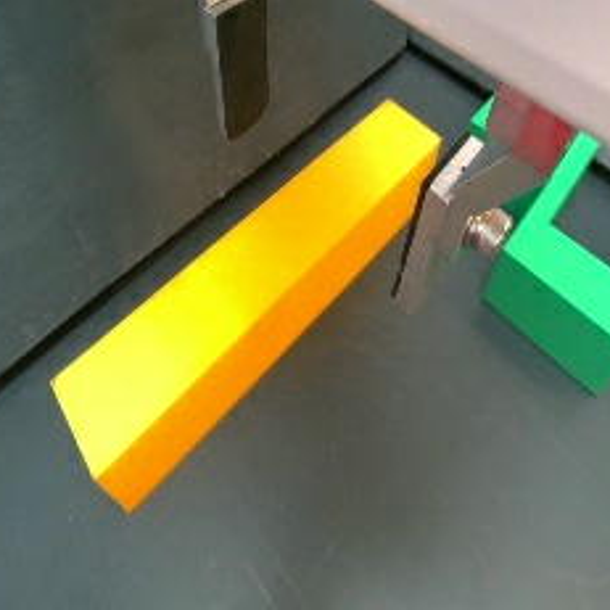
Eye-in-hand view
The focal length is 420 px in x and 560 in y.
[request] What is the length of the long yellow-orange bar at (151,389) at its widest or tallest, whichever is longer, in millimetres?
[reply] 195 millimetres, roughly.
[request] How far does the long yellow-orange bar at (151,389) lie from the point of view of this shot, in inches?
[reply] The camera is 6.0 inches from the long yellow-orange bar at (151,389).
